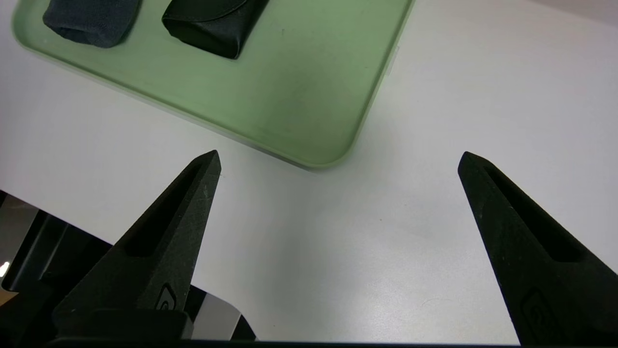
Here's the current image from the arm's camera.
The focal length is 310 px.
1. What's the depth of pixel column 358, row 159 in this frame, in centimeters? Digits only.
29
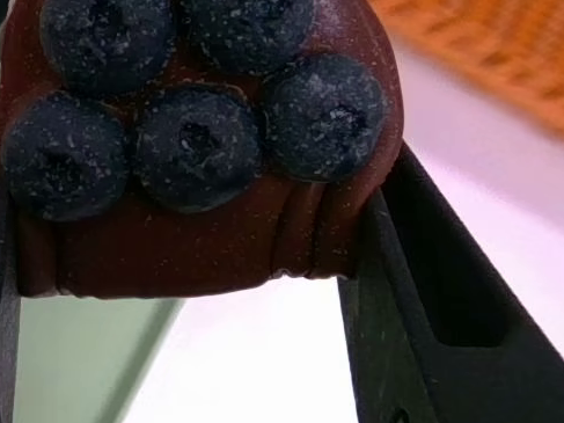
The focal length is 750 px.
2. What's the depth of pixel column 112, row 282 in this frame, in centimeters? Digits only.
11
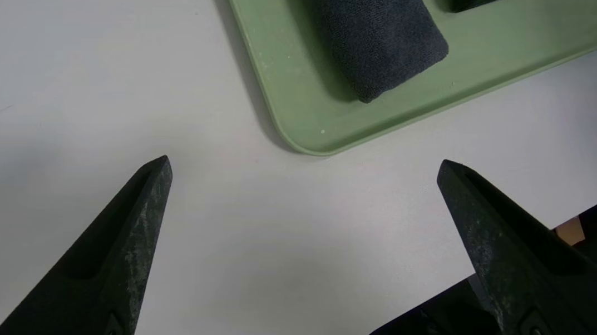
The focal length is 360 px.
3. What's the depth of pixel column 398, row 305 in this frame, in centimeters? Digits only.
28
